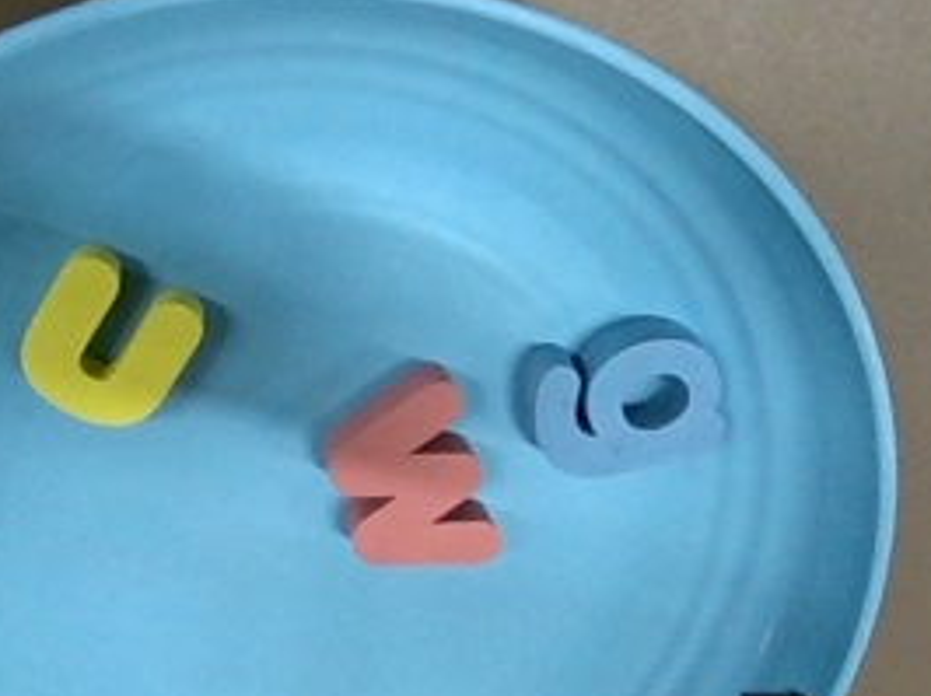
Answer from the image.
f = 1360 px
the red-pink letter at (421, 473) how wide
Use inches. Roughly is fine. approx. 1 inch
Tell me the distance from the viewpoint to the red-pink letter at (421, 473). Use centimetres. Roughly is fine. approx. 22 centimetres
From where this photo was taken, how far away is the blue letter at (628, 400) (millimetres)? approx. 228 millimetres
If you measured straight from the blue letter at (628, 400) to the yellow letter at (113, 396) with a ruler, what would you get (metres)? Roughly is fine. approx. 0.08 metres
